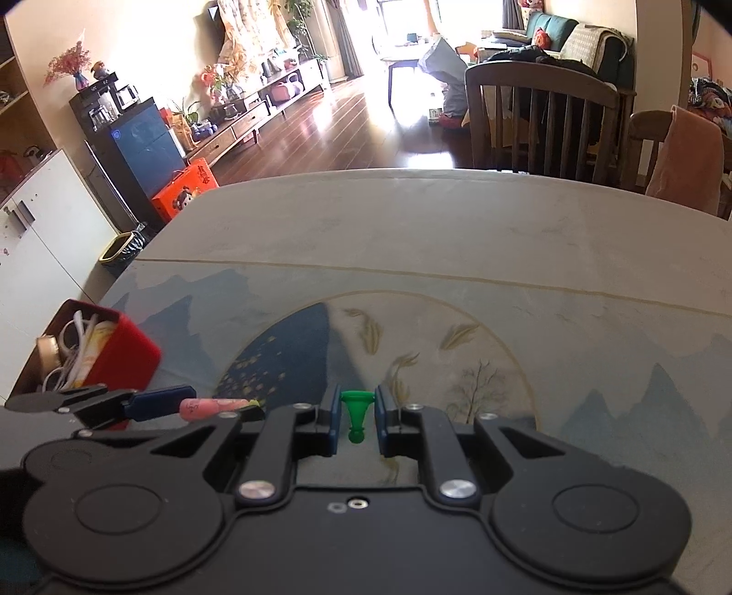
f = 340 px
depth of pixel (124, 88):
4.9 ft
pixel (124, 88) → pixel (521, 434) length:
8.7 ft
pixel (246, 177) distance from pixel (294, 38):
7.7 ft
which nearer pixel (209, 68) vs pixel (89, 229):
Pixel (89, 229)
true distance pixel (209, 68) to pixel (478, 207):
10.5 ft
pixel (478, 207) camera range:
1.1 ft
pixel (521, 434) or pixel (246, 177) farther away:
Pixel (246, 177)
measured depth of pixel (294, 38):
9.9 ft
